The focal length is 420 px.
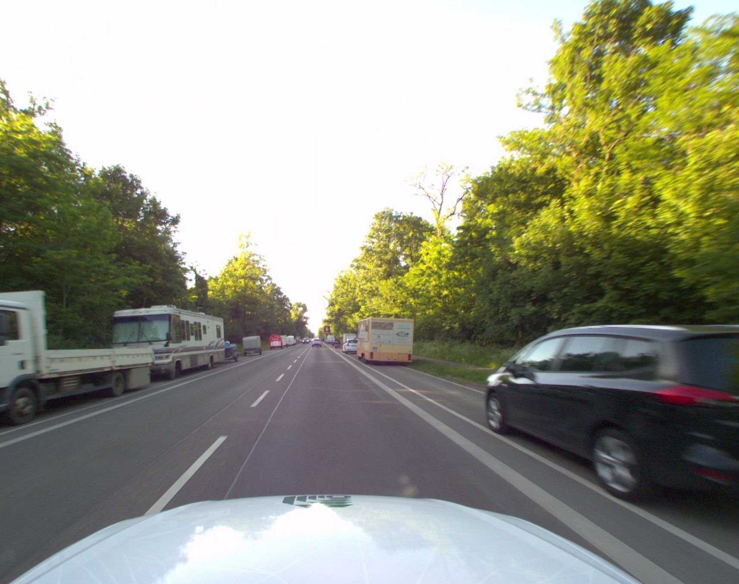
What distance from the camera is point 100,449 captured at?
5.36m

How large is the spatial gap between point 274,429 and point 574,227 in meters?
15.5

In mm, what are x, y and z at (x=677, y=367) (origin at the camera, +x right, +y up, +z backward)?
(2581, -662, -3930)

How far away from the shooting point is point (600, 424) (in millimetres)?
4690

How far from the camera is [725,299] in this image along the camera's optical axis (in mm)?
12850

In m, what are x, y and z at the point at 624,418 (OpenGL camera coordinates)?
(2.29, -1.16, -4.10)

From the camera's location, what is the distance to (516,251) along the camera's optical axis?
19962 mm

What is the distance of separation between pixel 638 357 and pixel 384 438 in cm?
338

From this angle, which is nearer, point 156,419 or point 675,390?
point 675,390

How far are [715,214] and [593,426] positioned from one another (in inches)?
391

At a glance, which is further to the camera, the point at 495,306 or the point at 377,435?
the point at 495,306

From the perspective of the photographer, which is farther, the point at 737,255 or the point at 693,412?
the point at 737,255

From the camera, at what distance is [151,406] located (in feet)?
30.5

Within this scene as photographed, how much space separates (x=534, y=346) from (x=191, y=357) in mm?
16989

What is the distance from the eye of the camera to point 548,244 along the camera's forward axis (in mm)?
19195

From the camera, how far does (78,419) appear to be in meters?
7.77

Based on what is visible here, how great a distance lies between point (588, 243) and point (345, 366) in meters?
11.8

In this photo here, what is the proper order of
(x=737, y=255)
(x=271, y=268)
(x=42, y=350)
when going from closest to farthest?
(x=42, y=350) → (x=737, y=255) → (x=271, y=268)

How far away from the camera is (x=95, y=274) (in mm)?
20620

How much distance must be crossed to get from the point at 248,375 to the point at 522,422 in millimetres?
13674

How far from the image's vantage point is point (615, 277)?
15978 millimetres

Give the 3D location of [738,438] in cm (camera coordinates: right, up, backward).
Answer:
(284, -115, -362)

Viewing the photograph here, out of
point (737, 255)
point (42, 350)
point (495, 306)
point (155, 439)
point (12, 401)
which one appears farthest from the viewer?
point (495, 306)
